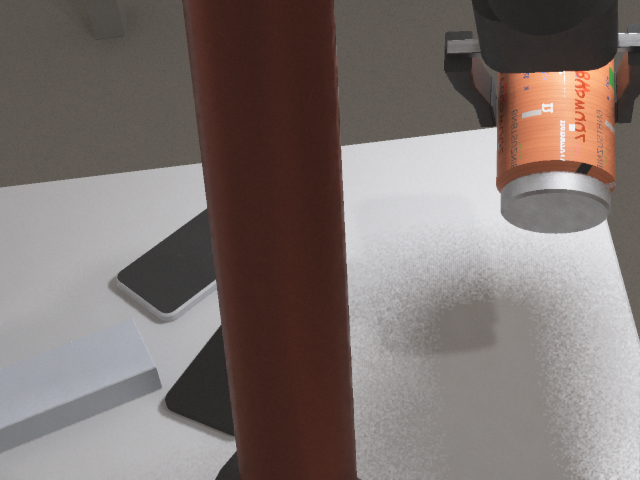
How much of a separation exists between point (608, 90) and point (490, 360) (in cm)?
23.2

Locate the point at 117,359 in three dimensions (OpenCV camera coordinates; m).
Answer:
(-0.148, 0.087, 1.100)

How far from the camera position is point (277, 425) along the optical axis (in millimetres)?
774

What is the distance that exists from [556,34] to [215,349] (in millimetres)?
398

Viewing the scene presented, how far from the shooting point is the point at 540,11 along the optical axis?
2.622ft

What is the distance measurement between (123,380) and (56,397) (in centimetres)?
4.9

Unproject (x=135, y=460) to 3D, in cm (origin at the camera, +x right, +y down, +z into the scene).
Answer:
(-13.1, 15.6, 106.2)

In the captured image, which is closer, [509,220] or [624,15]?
[509,220]

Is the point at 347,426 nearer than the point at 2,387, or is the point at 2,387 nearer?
the point at 347,426

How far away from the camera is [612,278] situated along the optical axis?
3.717 feet

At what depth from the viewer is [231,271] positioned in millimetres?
720

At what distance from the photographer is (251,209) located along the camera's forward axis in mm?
686

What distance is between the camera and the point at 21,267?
1.216m

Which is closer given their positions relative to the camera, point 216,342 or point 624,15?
point 216,342

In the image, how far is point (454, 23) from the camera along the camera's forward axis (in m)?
2.636

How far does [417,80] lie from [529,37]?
1695mm

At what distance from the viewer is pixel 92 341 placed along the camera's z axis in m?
1.115
